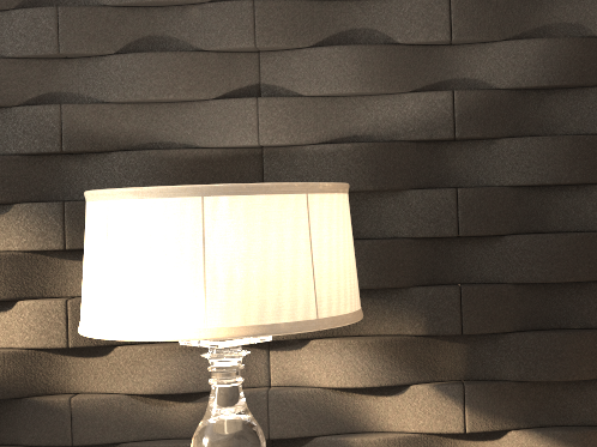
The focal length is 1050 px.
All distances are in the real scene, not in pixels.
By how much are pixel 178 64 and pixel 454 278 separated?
72 centimetres

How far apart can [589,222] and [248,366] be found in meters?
0.76

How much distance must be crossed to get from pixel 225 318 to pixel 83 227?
732mm

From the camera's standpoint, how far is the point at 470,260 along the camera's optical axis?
216 centimetres

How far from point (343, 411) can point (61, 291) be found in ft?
2.08

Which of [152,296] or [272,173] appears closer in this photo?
[152,296]

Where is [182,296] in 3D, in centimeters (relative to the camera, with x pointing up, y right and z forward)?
(-11, -17, 157)

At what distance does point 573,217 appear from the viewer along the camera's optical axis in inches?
83.5

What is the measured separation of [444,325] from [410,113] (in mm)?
437

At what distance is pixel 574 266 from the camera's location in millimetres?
2089

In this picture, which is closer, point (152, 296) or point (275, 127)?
point (152, 296)

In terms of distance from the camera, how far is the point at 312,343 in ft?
7.14

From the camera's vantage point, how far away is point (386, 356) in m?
2.14

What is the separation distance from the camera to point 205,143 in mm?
2195

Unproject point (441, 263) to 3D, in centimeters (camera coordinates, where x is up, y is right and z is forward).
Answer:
(-8, 30, 216)

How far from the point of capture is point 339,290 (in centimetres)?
167

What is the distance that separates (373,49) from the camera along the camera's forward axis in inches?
83.8

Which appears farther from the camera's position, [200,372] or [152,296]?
[200,372]

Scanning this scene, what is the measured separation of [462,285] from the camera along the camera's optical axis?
2134 mm

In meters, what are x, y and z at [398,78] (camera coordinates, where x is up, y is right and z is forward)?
(0.30, 0.21, 2.14)

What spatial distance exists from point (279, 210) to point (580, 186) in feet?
2.61
